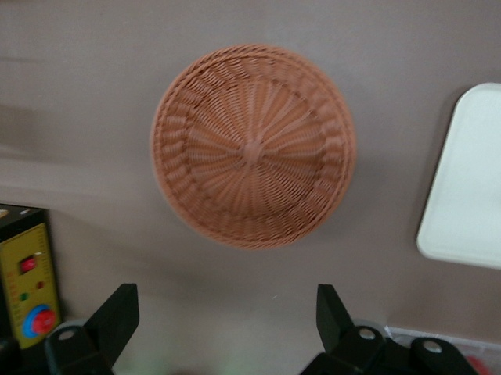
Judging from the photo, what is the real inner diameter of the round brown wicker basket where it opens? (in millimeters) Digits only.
276
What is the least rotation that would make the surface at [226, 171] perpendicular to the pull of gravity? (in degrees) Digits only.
4
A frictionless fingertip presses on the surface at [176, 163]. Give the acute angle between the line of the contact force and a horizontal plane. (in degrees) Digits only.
34
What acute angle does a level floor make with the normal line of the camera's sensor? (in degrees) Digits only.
72
